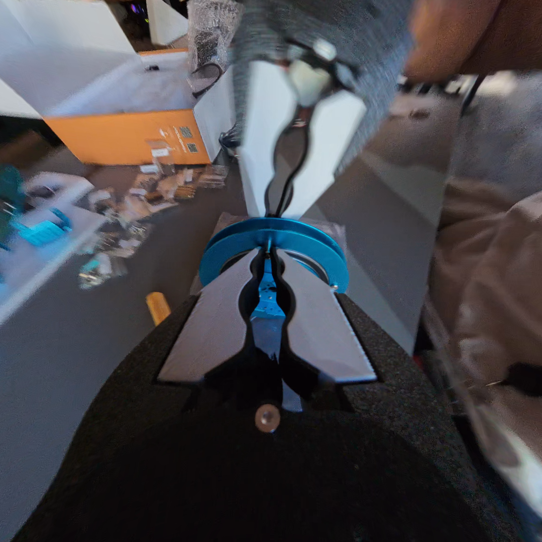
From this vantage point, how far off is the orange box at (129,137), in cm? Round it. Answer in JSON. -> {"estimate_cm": 39}
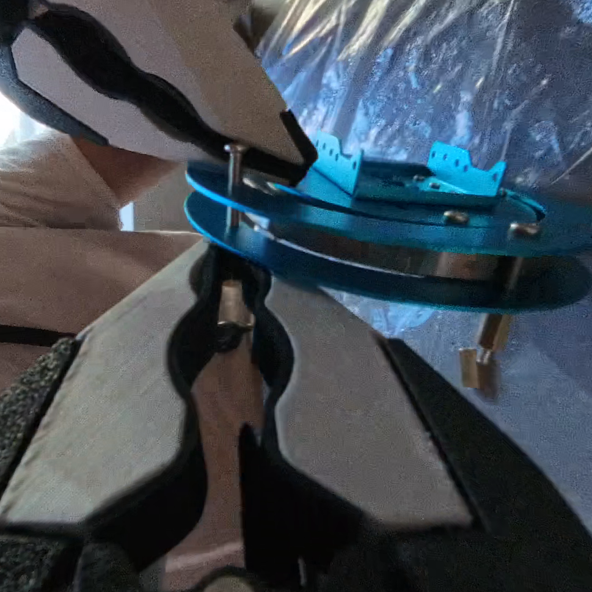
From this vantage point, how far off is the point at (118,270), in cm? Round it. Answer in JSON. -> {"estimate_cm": 41}
